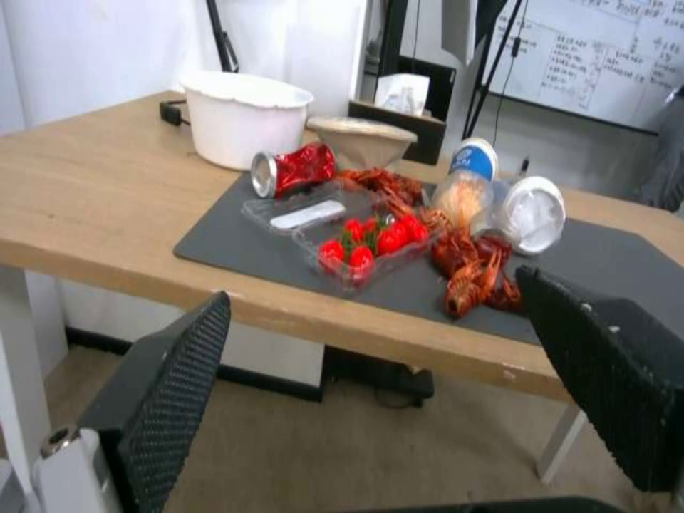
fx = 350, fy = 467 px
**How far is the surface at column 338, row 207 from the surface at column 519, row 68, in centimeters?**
248

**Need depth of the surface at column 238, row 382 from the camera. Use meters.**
1.21

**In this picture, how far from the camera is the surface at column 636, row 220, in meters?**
0.73

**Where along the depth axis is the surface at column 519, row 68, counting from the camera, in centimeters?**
241

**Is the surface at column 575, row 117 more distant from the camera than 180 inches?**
no

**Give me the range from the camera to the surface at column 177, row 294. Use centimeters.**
32

